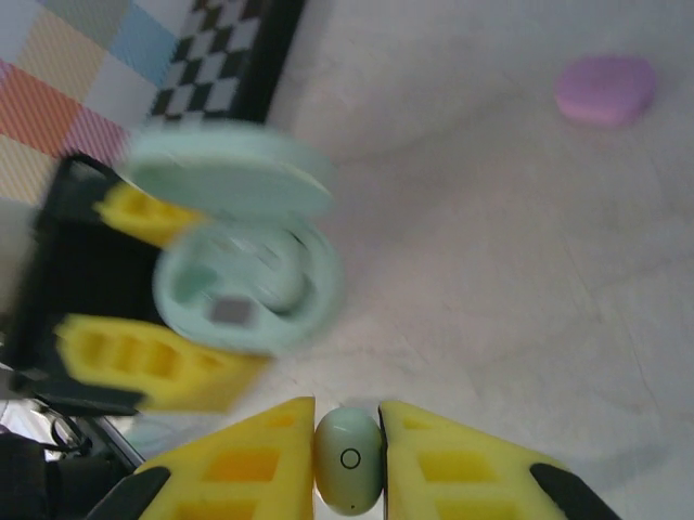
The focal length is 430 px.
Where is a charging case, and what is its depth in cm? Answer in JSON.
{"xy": [244, 287], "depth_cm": 12.0}
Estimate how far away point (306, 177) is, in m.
0.100
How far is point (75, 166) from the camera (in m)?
0.169
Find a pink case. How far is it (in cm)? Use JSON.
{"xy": [605, 89], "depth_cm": 27.7}
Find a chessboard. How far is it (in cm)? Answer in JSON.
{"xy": [233, 54], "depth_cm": 49.7}
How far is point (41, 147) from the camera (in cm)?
59.1
